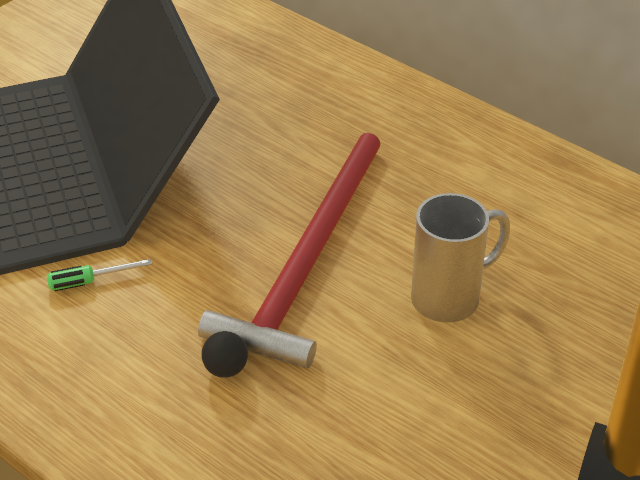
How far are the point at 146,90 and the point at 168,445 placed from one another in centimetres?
40.0

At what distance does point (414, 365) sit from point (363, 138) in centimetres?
31.2

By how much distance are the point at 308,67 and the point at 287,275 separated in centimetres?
38.4

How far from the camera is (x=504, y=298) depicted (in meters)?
1.231

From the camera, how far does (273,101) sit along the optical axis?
4.809 feet

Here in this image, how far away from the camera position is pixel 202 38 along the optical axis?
1.561 metres

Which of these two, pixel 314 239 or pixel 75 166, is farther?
pixel 75 166

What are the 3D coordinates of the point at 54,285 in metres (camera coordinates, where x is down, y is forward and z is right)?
(0.045, 1.227, -0.261)

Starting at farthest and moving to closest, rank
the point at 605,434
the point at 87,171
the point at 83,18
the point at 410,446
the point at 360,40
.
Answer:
1. the point at 360,40
2. the point at 83,18
3. the point at 87,171
4. the point at 410,446
5. the point at 605,434

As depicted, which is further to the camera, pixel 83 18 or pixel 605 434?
pixel 83 18

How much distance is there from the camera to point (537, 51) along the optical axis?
168.9cm

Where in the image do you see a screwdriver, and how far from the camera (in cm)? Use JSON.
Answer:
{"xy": [85, 274], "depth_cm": 123.3}

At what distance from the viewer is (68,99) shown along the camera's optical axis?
1450mm

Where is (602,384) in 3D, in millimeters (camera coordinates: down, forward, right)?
(133, 1151, 260)

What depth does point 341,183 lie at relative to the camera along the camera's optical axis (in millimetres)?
1319

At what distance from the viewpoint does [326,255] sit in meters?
1.276

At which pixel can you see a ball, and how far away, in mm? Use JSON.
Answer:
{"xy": [224, 354], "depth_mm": 1128}

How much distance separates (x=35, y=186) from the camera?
52.58 inches

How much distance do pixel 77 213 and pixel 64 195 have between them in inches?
1.37
